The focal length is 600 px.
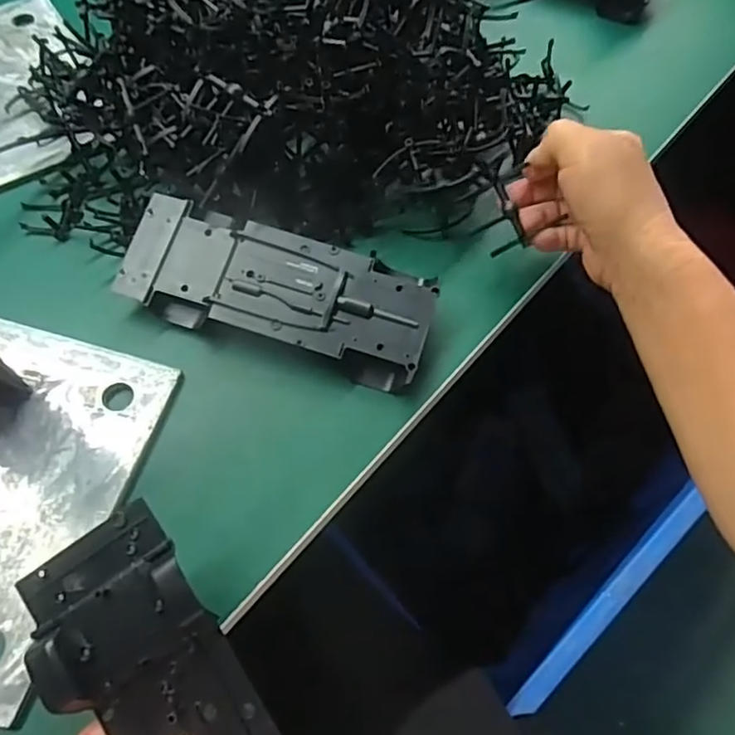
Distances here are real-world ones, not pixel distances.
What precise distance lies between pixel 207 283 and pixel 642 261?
0.251 meters

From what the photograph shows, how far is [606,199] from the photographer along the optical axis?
1.068 feet

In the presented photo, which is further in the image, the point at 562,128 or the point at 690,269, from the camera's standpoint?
the point at 562,128

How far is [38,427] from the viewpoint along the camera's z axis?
0.350 metres

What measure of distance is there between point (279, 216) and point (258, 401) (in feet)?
0.444

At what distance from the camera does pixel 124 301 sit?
0.396 metres

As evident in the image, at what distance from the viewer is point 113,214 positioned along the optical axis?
0.423 m

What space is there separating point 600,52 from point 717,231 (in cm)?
26.9

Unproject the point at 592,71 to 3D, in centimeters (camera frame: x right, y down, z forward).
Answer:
(20.7, -27.2, 55.5)

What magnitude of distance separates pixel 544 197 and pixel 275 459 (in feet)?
0.793

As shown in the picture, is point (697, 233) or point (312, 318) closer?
point (312, 318)

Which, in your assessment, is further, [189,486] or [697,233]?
[697,233]

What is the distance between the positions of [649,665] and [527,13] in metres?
0.985

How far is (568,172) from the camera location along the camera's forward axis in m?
0.337

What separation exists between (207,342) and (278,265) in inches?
2.65

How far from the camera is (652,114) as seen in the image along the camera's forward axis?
21.10 inches

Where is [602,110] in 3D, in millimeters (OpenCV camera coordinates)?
(210, -229, 540)

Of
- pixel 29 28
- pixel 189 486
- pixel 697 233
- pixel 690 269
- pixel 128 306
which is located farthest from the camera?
pixel 697 233

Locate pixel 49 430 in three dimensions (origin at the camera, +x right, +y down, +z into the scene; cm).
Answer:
(-18.4, 3.7, 35.0)

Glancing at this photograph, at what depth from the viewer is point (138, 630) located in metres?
0.269

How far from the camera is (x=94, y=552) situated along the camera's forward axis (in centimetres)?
27.3

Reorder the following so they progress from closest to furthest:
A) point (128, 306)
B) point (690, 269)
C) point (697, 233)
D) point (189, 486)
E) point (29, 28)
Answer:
1. point (690, 269)
2. point (189, 486)
3. point (128, 306)
4. point (29, 28)
5. point (697, 233)

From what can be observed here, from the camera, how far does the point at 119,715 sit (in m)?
0.265
